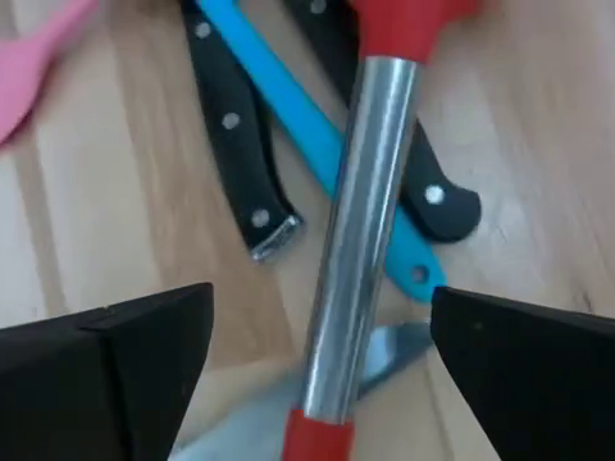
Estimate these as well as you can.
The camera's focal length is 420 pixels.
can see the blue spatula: Yep
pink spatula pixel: 8,78
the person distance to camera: Not in the image
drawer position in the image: Drawer not visible
